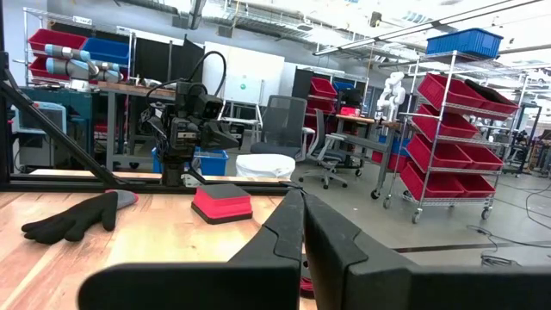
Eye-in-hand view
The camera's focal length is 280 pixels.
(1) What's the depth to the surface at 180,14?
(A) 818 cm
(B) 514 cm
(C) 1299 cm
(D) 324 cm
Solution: (B) 514 cm
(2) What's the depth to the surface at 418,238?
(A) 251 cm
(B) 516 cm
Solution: (A) 251 cm
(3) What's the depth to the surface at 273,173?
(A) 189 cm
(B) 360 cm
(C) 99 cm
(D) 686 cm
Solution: (A) 189 cm
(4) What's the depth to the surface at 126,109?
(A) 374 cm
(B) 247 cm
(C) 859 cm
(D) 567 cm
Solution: (B) 247 cm
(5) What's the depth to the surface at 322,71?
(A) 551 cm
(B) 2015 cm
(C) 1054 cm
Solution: (A) 551 cm
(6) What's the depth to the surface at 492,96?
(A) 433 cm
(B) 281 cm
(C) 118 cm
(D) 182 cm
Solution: (B) 281 cm
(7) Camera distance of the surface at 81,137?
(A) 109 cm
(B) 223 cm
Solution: (B) 223 cm
